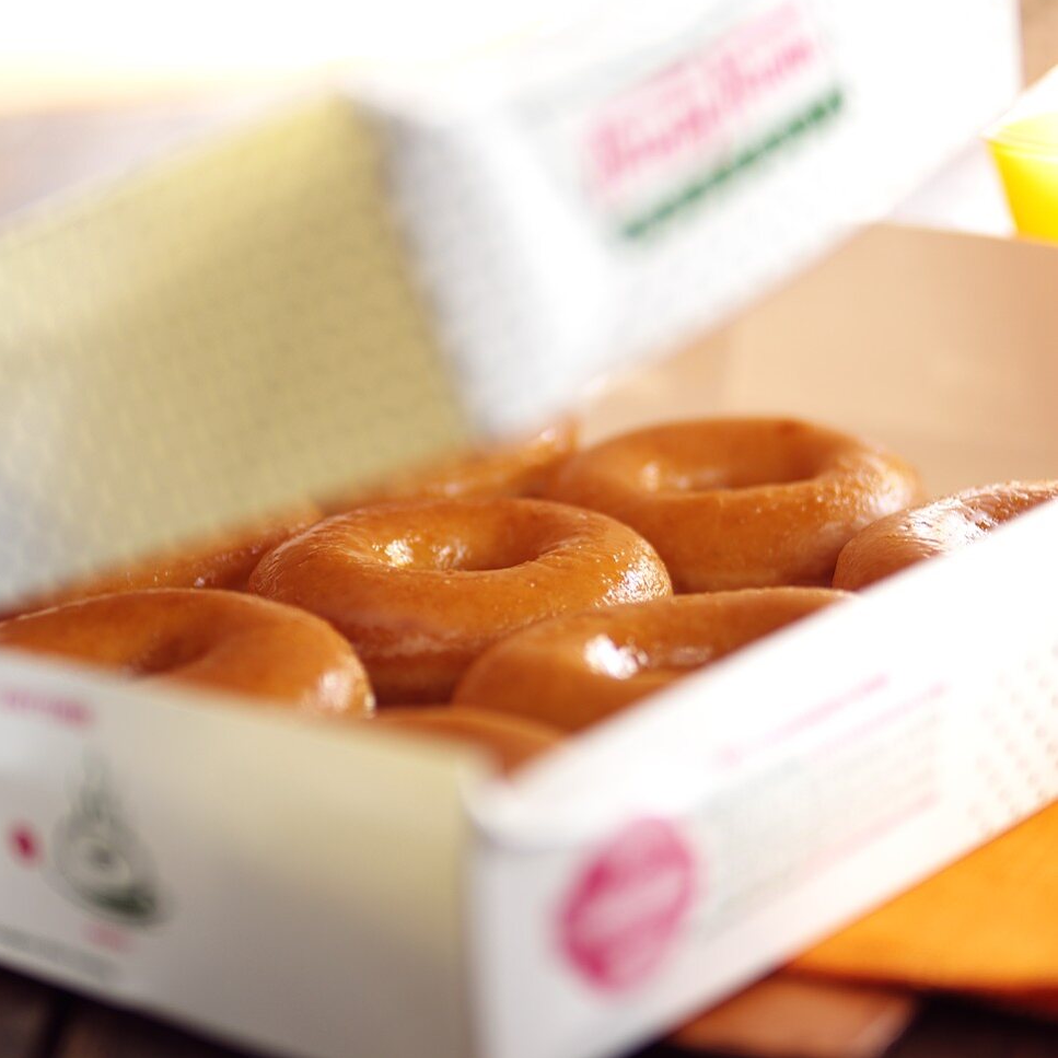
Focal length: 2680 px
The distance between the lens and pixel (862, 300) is 0.747 m.
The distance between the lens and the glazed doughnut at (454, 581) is 0.563 m.
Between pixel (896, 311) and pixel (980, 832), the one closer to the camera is pixel (980, 832).
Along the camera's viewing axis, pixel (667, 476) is 0.669 m out.
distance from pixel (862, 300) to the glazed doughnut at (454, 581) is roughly 0.227 m
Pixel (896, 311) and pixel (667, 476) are 0.108 m apart.
